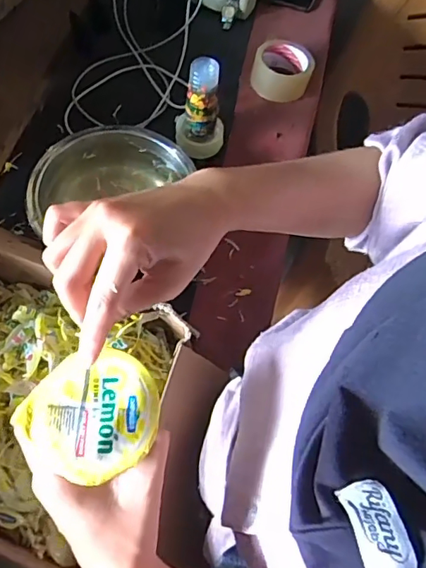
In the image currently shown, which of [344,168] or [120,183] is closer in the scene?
[344,168]

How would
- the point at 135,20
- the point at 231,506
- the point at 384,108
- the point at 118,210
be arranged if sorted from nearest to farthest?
the point at 118,210 → the point at 231,506 → the point at 135,20 → the point at 384,108

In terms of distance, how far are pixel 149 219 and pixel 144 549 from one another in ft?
0.620

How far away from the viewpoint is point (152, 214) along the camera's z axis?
0.879 feet

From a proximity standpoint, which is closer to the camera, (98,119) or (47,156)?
(47,156)

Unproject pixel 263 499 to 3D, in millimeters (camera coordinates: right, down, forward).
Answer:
(30, 136, 332)

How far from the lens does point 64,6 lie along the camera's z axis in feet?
2.664

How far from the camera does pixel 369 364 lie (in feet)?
0.809

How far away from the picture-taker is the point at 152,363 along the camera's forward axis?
0.553 m

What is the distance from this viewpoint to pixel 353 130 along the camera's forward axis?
1214mm

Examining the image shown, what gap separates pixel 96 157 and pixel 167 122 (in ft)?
0.531

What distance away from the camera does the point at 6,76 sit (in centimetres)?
77.0

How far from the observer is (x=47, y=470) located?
0.282m

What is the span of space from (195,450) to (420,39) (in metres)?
1.117

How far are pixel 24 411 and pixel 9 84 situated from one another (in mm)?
672

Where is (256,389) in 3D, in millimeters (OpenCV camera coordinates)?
(31, 77, 381)

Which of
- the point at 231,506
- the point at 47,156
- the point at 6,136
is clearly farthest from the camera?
the point at 6,136

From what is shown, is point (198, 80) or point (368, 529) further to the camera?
point (198, 80)

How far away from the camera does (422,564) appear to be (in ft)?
0.662

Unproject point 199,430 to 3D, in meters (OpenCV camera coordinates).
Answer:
(-0.016, 0.147, 0.517)

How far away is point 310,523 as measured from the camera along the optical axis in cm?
21.3

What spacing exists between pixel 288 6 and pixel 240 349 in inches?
28.19

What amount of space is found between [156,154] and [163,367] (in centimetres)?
31.6
